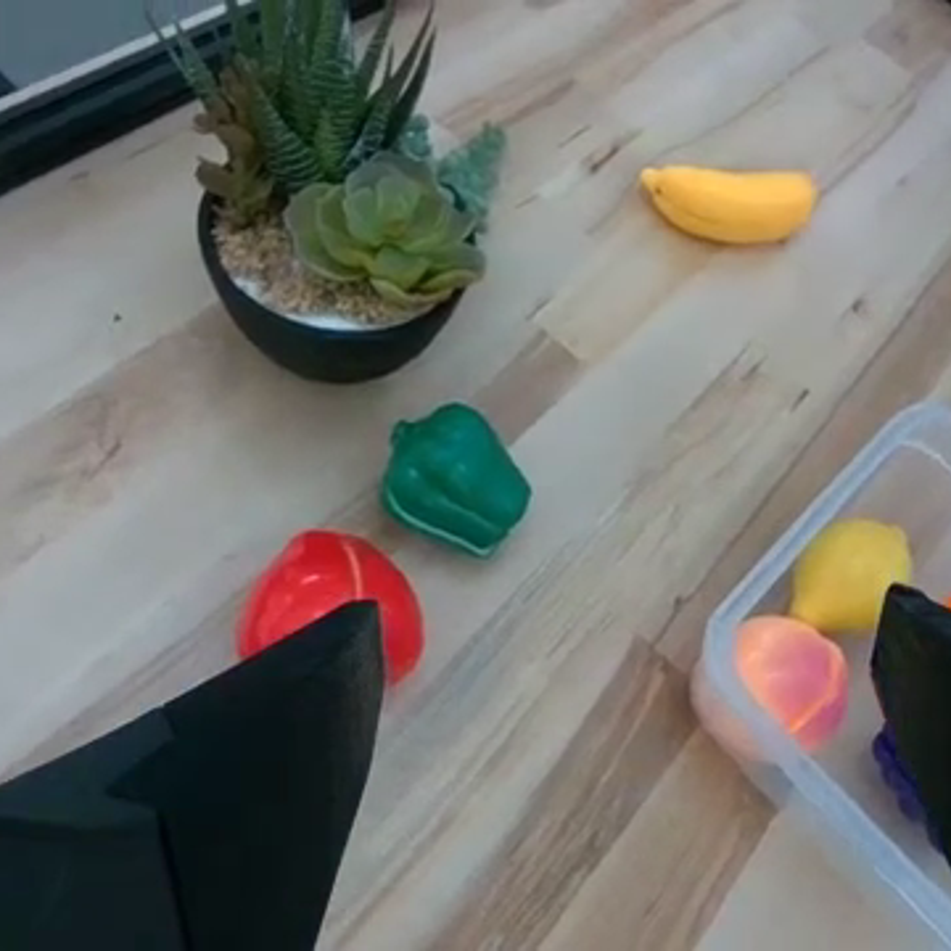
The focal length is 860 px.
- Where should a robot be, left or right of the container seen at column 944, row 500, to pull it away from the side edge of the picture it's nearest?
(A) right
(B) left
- B
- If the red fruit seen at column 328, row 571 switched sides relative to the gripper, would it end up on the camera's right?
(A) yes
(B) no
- A
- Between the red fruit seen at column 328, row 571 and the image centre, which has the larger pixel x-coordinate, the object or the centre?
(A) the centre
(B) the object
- A
